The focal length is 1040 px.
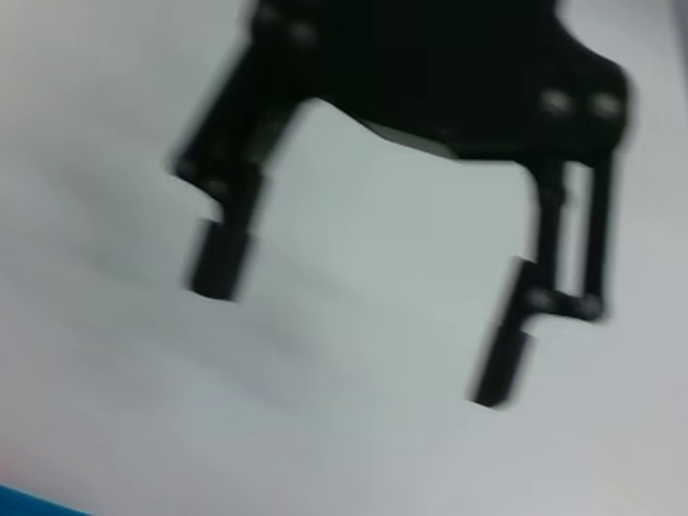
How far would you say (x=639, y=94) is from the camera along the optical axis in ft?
1.90

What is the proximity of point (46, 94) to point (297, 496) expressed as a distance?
6.71 inches

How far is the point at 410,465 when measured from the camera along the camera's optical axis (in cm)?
32.7

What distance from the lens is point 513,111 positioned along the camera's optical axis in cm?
23.0

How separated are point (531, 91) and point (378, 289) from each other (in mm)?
156

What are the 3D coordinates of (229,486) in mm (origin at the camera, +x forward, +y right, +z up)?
(292, -32, -64)

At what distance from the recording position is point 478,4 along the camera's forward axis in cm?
22.6

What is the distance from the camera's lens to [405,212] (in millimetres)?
414

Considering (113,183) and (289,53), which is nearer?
(289,53)

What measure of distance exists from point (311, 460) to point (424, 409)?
5.1cm

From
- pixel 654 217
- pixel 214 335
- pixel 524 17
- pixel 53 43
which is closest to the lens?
pixel 524 17

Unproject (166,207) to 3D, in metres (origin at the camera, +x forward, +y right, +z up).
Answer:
(0.354, -0.061, 0.017)

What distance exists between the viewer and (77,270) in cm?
31.8

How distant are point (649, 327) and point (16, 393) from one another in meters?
0.26

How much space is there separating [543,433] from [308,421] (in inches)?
3.55

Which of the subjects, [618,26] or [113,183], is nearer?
[113,183]

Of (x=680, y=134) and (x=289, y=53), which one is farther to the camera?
(x=680, y=134)

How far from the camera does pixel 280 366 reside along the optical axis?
330 millimetres

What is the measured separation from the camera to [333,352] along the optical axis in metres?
0.34

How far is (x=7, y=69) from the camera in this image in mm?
365

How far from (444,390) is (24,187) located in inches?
6.11

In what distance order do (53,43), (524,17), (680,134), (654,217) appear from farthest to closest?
(680,134)
(654,217)
(53,43)
(524,17)

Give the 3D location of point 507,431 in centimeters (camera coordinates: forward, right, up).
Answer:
(35.7, 5.4, -5.8)
